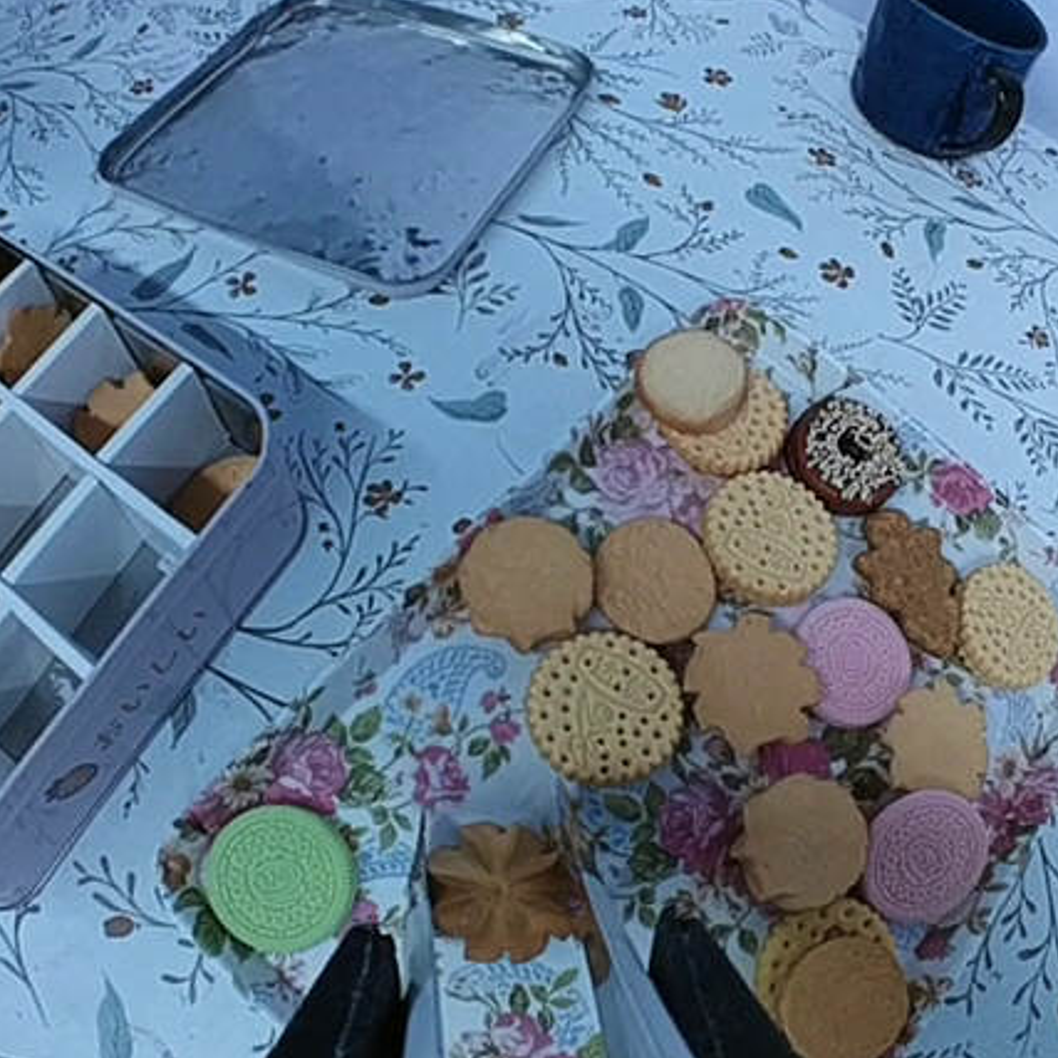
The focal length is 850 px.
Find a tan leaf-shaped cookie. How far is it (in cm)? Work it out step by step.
Position in the image: (749, 677)
Edges: (732, 630), (772, 742)
Apparent size = √((772 − 732)² + (742 − 630)²) = 119 px
Physical size ≈ 3.7 cm
Depth = focal length × physical size ÷ apparent size = 850 × 3.7 ÷ 119 = 26.4 cm
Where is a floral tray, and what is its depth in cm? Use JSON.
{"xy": [407, 732], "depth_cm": 25.0}
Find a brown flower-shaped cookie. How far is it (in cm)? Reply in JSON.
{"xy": [910, 578], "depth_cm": 26.9}
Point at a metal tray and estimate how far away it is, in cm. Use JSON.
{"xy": [358, 130], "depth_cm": 35.8}
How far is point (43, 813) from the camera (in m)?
0.204
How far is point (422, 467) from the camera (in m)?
0.291
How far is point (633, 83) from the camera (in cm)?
39.0
